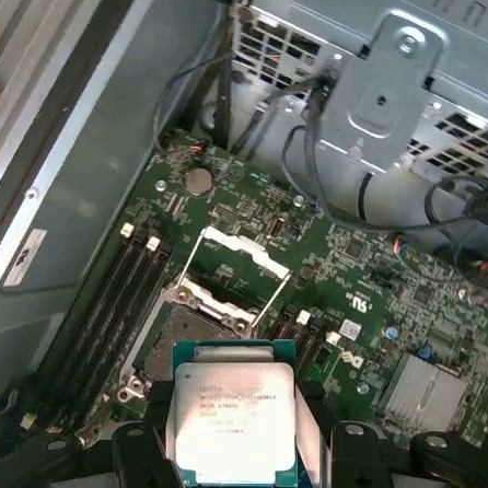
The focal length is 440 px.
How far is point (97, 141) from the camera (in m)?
0.22
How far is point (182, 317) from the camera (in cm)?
30.8
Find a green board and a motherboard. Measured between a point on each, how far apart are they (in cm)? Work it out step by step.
Green board: at (349, 277), depth: about 31.2 cm
Motherboard: at (405, 350), depth: about 30.7 cm
Offset in the image plane: about 6.4 cm
Depth offset = 31.2 - 30.7 = 0.5 cm
Straight-line distance = sqrt(offset in the image plane^2 + depth offset^2) = sqrt(6.4^2 + 0.5^2) = 6.4 cm
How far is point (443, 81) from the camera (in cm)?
23.9
